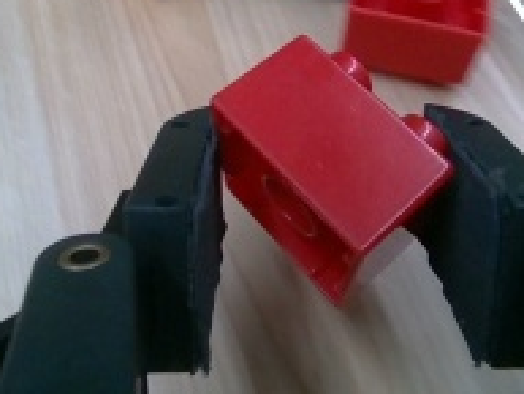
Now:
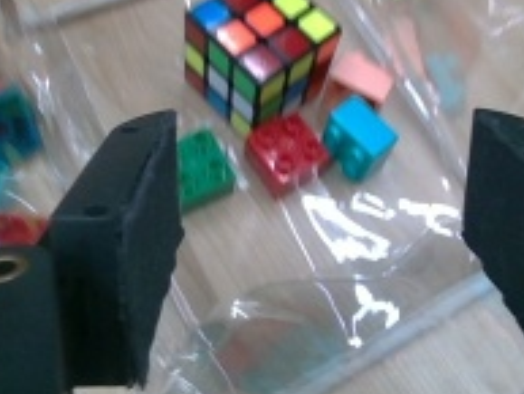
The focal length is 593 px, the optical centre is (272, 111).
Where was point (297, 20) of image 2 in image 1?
out of view
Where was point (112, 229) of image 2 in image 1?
on the gripper
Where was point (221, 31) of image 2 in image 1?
out of view
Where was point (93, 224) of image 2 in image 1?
on the gripper
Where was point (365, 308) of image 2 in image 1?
out of view
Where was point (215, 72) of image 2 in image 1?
out of view
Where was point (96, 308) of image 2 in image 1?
on the gripper
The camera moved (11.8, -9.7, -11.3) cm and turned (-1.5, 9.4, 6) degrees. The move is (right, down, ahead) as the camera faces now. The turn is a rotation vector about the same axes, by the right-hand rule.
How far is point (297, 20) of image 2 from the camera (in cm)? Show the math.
Same point in image 1: out of view, so can't triangulate
Estimated depth ≈ 28.9 cm
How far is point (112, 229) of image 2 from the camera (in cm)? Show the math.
Same point in image 1: it moves with the camera, so can't triangulate
Estimated depth ≈ 6.9 cm
